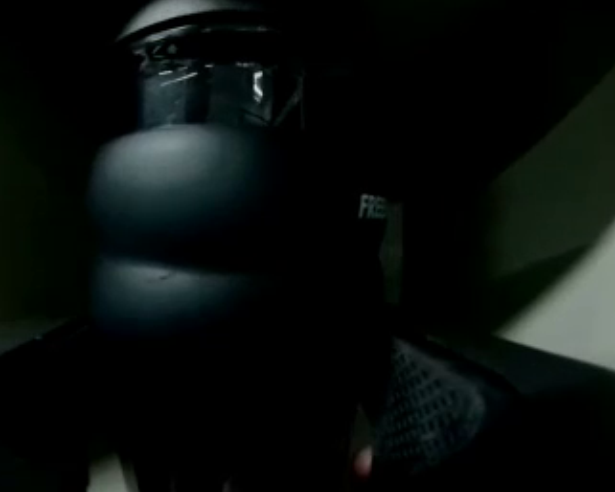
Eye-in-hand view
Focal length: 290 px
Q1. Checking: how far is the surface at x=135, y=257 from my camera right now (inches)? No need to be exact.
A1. Roughly 3 inches from the viewpoint.

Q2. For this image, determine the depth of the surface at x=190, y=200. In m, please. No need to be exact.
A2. Somewhere near 0.06 metres.

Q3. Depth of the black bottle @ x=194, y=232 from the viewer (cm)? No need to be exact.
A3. Depth: 7 centimetres.

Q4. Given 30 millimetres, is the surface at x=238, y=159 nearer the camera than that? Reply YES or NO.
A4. NO.

